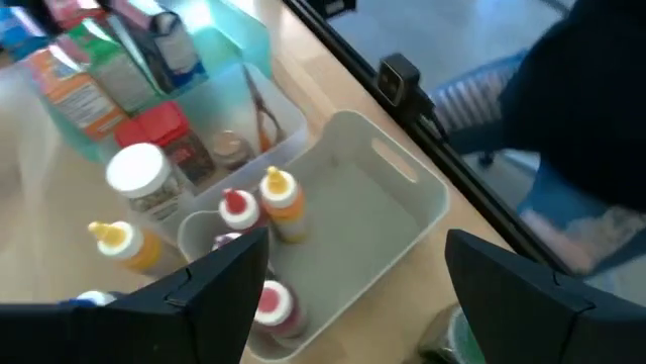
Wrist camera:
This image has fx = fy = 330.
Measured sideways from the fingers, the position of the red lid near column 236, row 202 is 3.0 in left.
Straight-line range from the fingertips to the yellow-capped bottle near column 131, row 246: 8.3 in.
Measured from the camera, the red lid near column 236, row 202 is 9.4 in away.
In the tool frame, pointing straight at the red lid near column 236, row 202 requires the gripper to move down.
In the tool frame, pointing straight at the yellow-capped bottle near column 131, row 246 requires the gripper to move down.
